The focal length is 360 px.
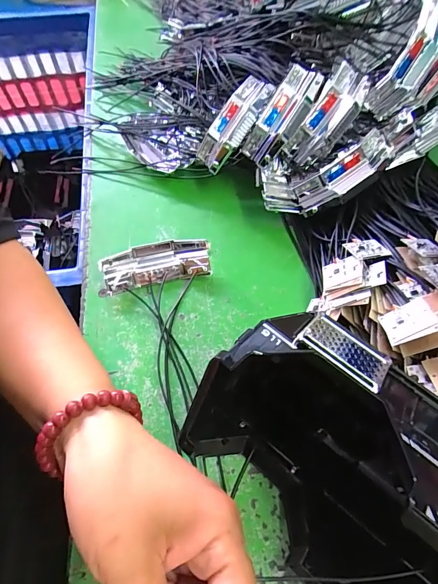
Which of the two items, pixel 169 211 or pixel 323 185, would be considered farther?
pixel 169 211

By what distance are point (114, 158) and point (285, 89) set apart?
0.21m

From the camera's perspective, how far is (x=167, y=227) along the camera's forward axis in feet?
1.24

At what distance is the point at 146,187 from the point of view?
0.41 m

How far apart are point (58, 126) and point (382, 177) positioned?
785mm

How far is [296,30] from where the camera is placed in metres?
0.37

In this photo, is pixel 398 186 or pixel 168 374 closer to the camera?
pixel 168 374

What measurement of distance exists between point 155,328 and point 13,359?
0.13 m

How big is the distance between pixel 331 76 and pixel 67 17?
2.071ft

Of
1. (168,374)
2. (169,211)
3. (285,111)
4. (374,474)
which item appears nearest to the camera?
(374,474)

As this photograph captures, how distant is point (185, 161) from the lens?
39.7 centimetres

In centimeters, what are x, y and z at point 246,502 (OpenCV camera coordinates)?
(1.9, 14.6, 24.9)

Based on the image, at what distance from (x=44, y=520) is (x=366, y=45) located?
0.48 m

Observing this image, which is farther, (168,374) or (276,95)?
(276,95)

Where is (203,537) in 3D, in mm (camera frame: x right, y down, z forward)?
(-7, 106, 156)

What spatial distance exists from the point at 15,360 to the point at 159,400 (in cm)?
11.5

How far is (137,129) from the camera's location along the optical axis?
1.382ft

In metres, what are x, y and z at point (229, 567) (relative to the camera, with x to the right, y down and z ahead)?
(0.004, 0.117, 0.153)

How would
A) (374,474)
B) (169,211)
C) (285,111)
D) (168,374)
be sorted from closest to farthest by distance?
(374,474) < (168,374) < (285,111) < (169,211)

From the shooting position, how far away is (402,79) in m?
0.33

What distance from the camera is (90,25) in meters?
0.64

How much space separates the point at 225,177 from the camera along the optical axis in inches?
15.46

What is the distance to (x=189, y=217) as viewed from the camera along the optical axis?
15.17 inches
